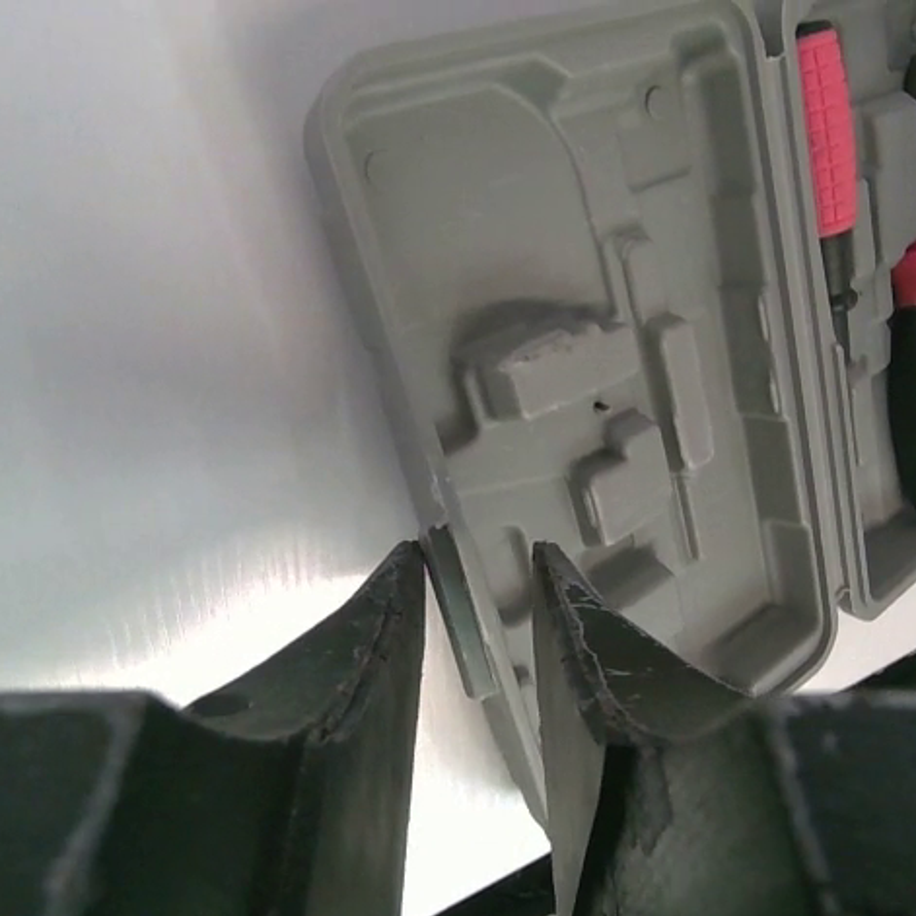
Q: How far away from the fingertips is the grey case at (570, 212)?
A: ~9.1 centimeters
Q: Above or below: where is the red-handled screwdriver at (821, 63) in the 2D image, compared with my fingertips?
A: Above
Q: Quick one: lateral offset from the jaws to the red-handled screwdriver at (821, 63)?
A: Right 9.1 centimeters
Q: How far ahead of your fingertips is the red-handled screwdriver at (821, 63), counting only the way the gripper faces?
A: ~12.7 centimeters
